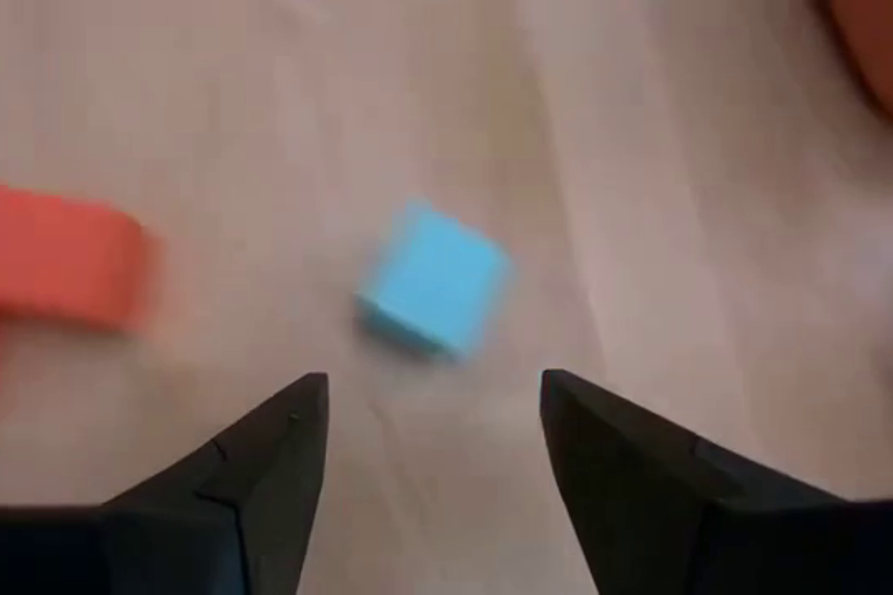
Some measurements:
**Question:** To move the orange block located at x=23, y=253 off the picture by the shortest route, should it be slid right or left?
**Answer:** Left.

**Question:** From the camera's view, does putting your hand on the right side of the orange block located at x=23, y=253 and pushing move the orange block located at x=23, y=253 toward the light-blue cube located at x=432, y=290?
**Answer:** No.

